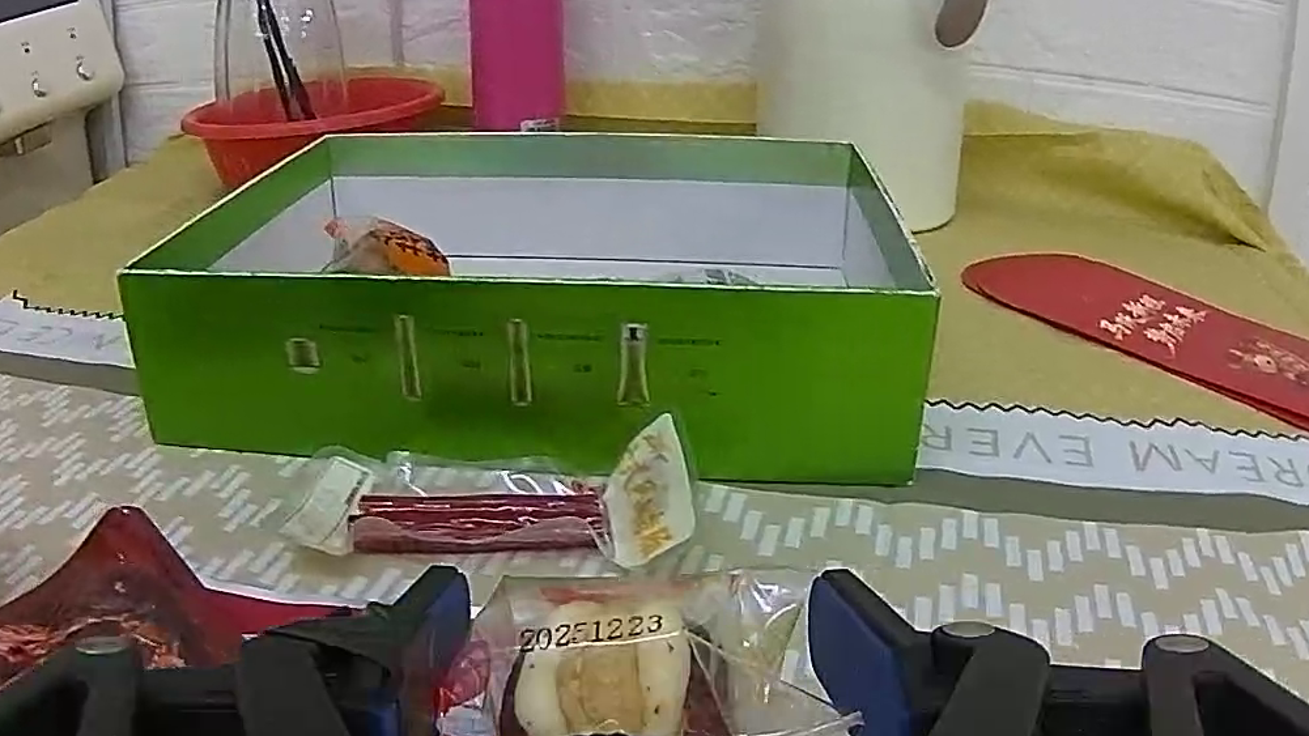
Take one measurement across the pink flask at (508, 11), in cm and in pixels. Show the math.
True span ≈ 6.3 cm
Edges: (468, 11), (562, 11)
Span in the image = 562 - 468 = 94 px
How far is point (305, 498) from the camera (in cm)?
29.5
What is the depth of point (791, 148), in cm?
47.9
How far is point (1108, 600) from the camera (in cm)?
26.0
